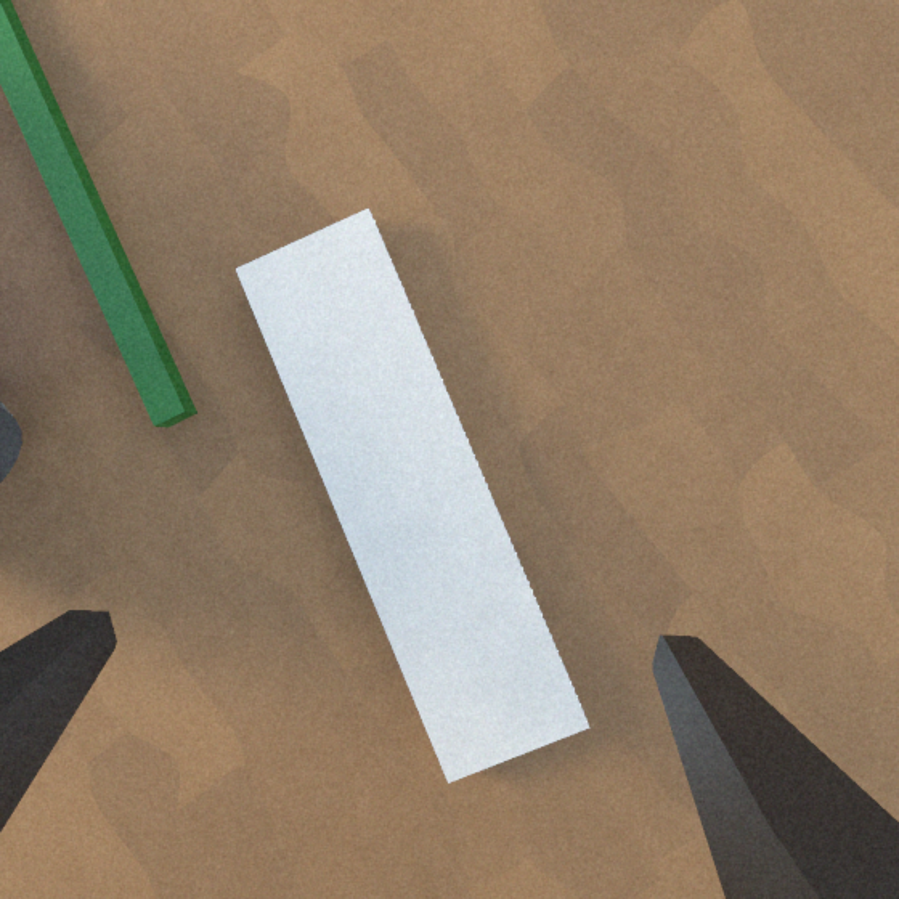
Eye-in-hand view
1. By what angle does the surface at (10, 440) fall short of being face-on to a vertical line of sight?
around 90°
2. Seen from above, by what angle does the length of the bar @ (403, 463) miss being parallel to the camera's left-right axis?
around 67°
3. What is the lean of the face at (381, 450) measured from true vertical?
around 90°
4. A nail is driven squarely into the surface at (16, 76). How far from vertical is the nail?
around 0°
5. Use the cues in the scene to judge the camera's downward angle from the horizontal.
around 86°
